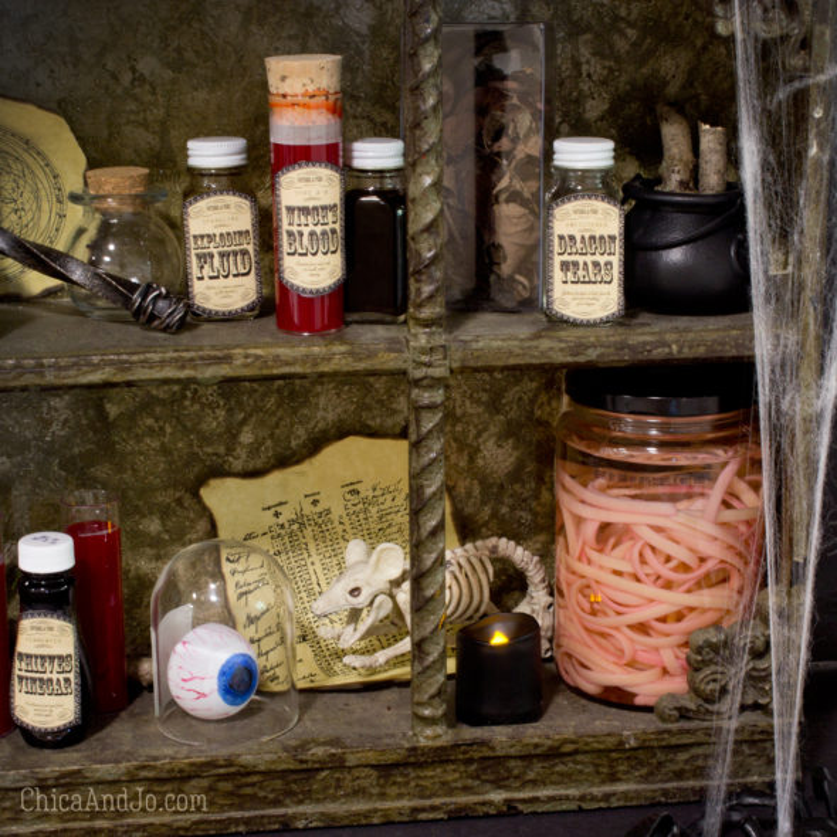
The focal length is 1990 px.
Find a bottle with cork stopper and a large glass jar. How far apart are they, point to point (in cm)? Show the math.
Bottle with cork stopper: pixel (308, 190), depth: about 89.6 cm
Large glass jar: pixel (651, 522), depth: about 95.2 cm
Difference in the image plane: about 22.1 cm
Depth difference = 95.2 - 89.6 = 5.6 cm
Total distance = sqrt(difference in the image plane^2 + depth difference^2) = sqrt(22.1^2 + 5.6^2) = 22.8 cm
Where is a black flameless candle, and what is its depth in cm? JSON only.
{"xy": [500, 670], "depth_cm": 95.2}
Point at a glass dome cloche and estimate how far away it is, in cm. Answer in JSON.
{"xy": [223, 646], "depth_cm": 95.5}
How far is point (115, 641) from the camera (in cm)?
98.4
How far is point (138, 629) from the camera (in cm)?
104.5
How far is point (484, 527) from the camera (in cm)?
104.8
